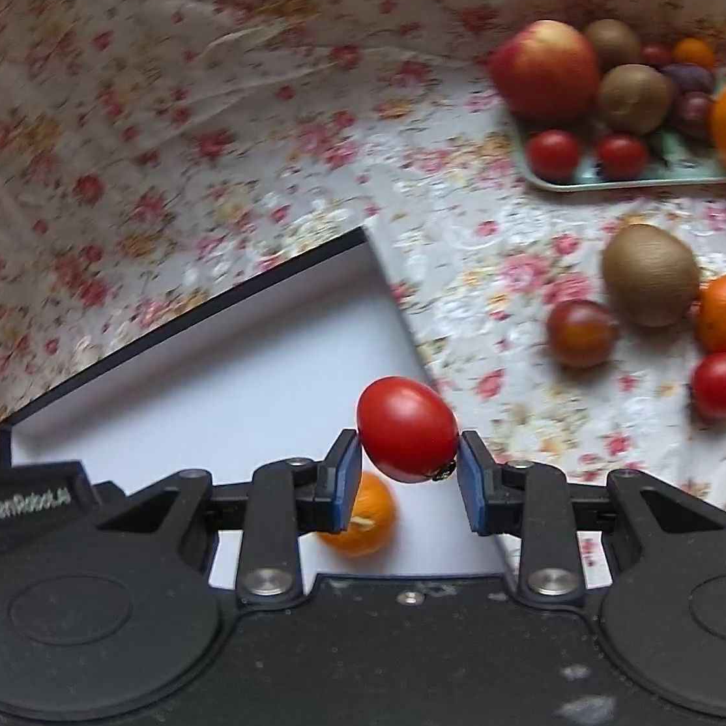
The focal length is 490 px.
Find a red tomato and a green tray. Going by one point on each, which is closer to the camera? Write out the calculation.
Red tomato: pixel (406, 429), depth ≈ 12.4 cm
Green tray: pixel (647, 173), depth ≈ 28.0 cm
Comparison: 12.4 < 28.0
Closer: red tomato
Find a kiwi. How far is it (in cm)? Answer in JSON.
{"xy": [650, 275], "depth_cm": 21.3}
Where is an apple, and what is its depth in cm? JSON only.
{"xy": [544, 69], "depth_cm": 26.1}
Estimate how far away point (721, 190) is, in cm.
26.7
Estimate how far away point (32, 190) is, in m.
0.282
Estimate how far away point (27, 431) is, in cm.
27.7
